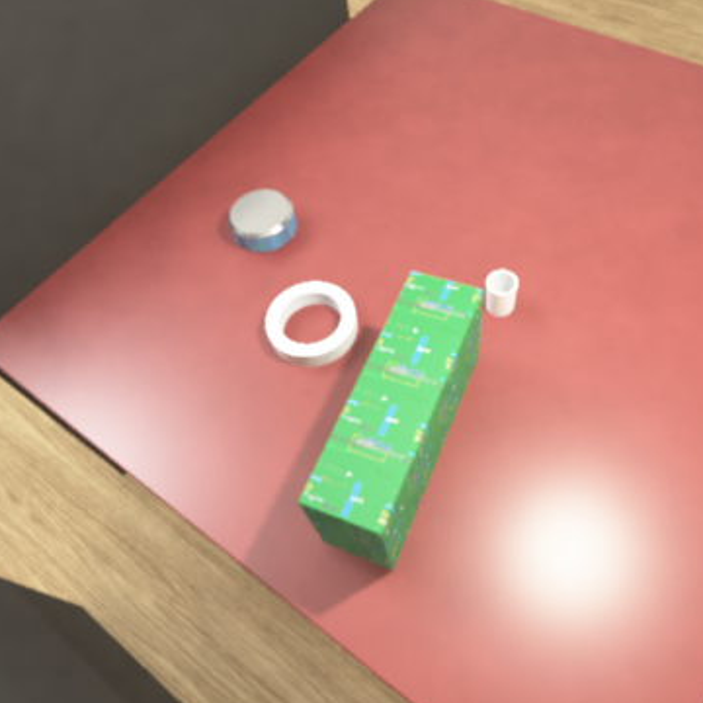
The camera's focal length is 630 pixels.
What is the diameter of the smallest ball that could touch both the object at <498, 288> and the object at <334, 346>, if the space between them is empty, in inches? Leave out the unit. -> 6
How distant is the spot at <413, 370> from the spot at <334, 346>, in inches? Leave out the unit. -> 7
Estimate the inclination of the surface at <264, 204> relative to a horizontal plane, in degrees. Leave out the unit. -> 0
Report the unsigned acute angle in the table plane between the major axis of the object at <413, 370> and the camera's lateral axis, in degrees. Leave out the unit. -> 66
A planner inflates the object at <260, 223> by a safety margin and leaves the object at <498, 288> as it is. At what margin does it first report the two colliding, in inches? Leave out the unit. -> 11
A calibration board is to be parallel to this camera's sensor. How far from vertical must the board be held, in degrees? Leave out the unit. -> 57
